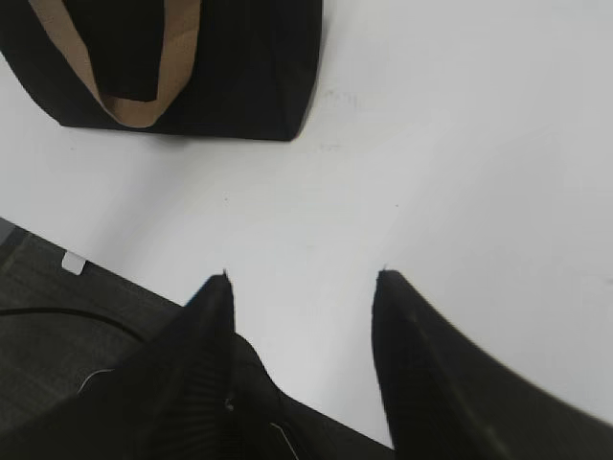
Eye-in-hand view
the bag located at x=201, y=67 L-R distance from jaws:
Left by 7 centimetres.
forward distance from fingertips along the gripper's pointing direction to the bag located at x=201, y=67:
29 centimetres.
